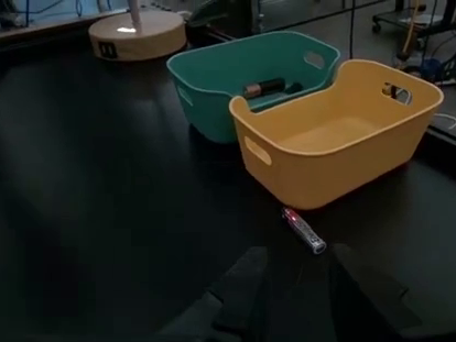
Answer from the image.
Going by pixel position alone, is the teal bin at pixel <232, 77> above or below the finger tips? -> Above.
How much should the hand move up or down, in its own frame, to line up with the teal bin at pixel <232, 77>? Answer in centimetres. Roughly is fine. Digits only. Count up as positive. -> 4
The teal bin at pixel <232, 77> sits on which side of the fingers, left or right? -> left
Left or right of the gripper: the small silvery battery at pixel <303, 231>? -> right
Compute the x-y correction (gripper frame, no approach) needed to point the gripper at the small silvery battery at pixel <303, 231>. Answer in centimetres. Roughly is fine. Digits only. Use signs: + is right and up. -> (2, -5)
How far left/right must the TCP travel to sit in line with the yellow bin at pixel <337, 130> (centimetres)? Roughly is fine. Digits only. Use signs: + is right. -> 7
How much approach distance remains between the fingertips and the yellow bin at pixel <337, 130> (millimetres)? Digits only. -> 254
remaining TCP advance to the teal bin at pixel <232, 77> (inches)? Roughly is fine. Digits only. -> 13
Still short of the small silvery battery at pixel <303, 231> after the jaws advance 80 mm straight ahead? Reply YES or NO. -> YES.
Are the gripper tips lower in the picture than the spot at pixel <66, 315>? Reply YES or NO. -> NO.
